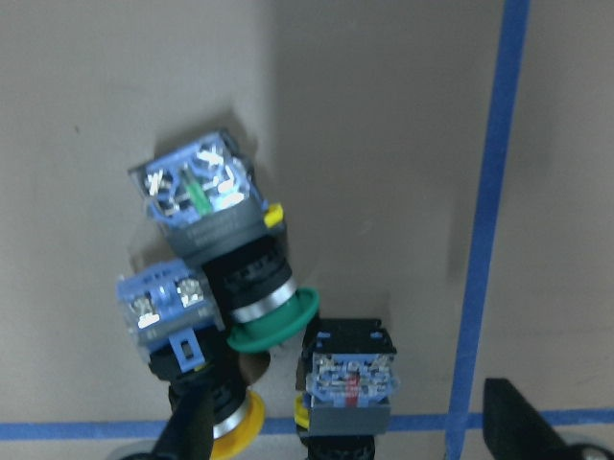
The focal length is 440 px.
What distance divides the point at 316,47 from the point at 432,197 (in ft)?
0.247

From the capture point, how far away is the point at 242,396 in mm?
177

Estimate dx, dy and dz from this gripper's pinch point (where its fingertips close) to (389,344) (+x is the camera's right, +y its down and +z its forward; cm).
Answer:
(2.0, -1.2, 2.0)

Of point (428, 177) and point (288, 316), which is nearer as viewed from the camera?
point (288, 316)

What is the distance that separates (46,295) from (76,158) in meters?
0.060

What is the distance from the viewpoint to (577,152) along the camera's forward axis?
0.184 metres

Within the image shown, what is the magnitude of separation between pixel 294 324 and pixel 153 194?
0.066 meters

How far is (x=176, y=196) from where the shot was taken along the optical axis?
0.147 metres

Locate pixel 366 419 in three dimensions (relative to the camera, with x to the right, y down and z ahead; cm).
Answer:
(2.3, 7.6, 18.0)

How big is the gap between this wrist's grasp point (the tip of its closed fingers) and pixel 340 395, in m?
0.018

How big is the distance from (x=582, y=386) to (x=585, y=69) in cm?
15.1

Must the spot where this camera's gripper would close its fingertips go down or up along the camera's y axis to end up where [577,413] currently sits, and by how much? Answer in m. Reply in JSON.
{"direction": "down", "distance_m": 0.035}

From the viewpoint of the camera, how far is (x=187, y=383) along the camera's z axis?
164mm

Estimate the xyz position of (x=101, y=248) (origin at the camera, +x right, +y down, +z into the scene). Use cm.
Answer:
(-8.4, 0.7, 18.0)

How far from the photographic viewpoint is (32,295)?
18.3 cm

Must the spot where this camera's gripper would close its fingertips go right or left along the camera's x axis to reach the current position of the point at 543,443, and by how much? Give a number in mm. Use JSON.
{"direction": "right", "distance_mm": 45}

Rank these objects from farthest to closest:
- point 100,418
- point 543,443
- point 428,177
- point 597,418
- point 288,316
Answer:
point 597,418 → point 100,418 → point 428,177 → point 288,316 → point 543,443

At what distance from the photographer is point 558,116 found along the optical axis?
17.9 cm

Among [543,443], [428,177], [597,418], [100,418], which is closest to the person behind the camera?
[543,443]

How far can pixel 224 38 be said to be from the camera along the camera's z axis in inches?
6.34

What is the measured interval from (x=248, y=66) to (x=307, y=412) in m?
0.140

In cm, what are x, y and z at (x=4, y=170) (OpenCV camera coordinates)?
(-11.6, -2.3, 16.8)

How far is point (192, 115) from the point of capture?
6.60 inches

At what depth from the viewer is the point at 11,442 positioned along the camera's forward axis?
20.3cm

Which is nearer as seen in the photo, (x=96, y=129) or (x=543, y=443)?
(x=543, y=443)

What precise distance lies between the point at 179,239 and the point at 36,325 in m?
0.089
